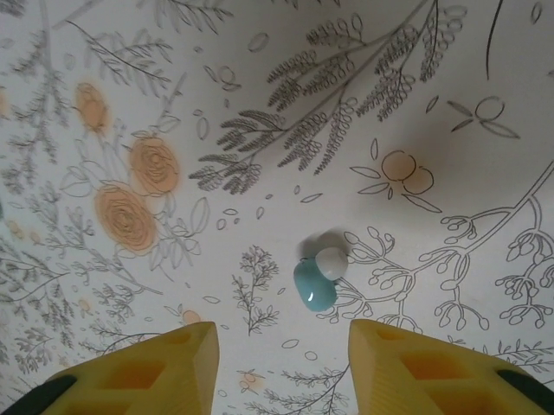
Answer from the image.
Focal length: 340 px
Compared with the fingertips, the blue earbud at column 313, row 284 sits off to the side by 0.012 metres to the right.
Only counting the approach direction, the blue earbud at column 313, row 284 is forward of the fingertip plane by 0.034 metres.
